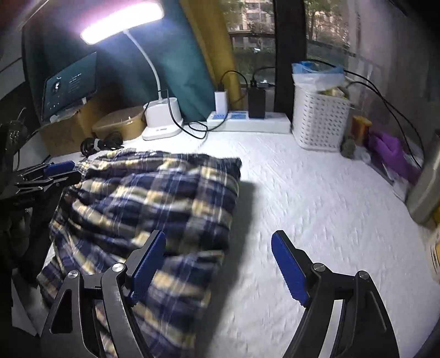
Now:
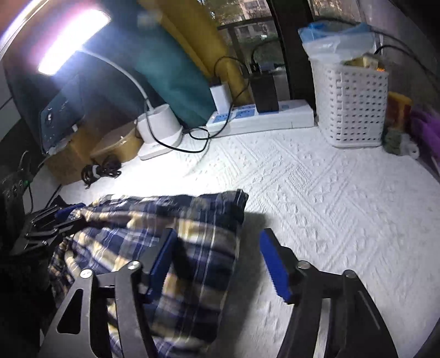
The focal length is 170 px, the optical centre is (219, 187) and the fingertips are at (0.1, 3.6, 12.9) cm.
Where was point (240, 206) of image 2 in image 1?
[238, 167]
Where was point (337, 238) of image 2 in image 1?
[301, 198]
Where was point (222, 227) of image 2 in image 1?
[231, 175]
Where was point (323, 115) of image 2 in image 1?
[297, 125]
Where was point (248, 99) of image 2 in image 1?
[240, 107]
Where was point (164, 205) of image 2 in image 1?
[193, 156]
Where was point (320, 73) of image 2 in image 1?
[300, 96]
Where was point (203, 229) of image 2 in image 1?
[219, 174]
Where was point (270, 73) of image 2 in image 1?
[264, 90]
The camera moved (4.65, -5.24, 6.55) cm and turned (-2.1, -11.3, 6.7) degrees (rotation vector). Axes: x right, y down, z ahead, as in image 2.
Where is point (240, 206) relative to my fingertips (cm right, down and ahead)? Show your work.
In image 1: (238, 167)
Lens distortion: small
Without the rotation = (238, 167) rotated by (2.1, 11.3, -6.7) degrees = (270, 155)
Shift in y = 155 - 206 = -51 px
Pixels from centre = 155 - 187 = -32 px
Depth = (focal length * move down - pixels from centre * move ahead) / shift = (170 * (-5.24) - (-32) * 6.55) / (-51) = (-890.8 - (-209.6)) / (-51) = -681.2 / (-51) = 13.4 cm
Right of the camera = (x - centre x) * depth / focal length = (240 - 219) * 13.4 / 170 = 1.7 cm
Down from the camera = (y - centre y) * depth / focal length = (206 - 187) * 13.4 / 170 = 1.5 cm
From the fingertips = (right, down, depth) - fingertips = (1.7, 1.5, 13.4) - (0.1, 3.6, 12.9) = (1.6, -2.1, 0.5) cm
If I closed now, would that point be between the fingertips? no
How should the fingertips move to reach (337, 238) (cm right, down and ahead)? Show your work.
In image 1: (301, 198)
Lens distortion: too large to triangulate
Depth by eye ≈ 11.7 cm
Right of the camera ≈ 10.4 cm
Down from the camera ≈ 4.5 cm
From the fingertips = (right, down, depth) - fingertips = (10.4, 4.5, 11.7) - (0.1, 3.6, 12.9) = (10.3, 0.9, -1.2) cm
If I closed now, would that point be between the fingertips? no
